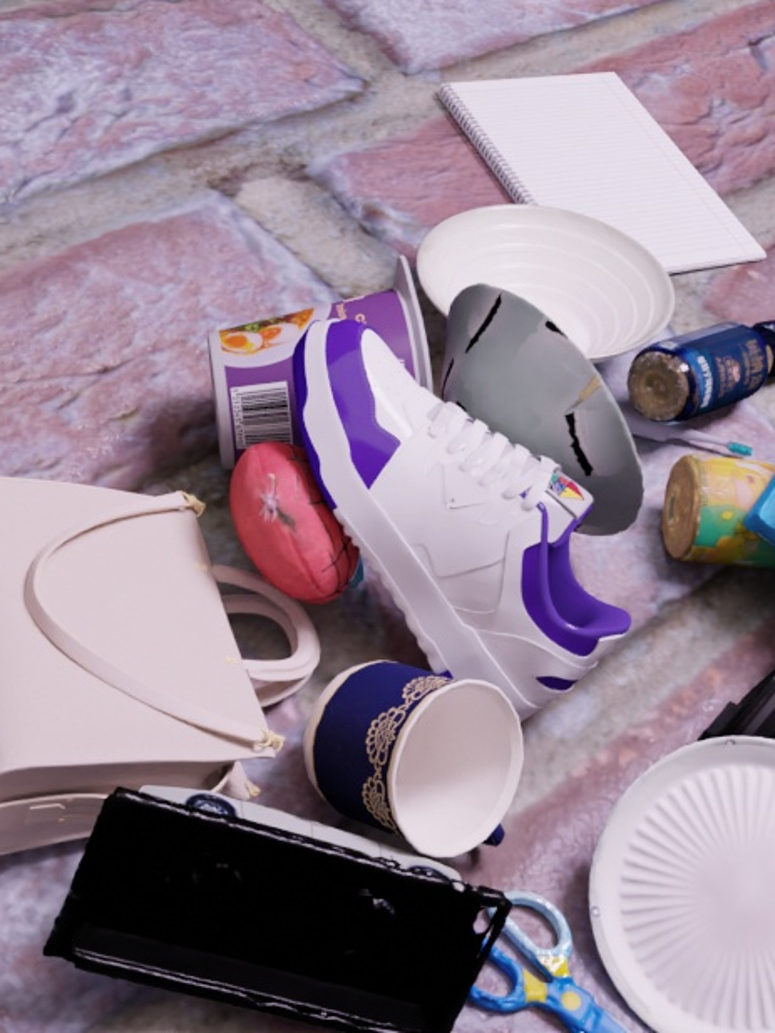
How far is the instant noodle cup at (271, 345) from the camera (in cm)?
92.6
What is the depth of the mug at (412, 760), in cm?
77.8
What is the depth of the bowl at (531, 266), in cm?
105.2
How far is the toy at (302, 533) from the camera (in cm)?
84.7
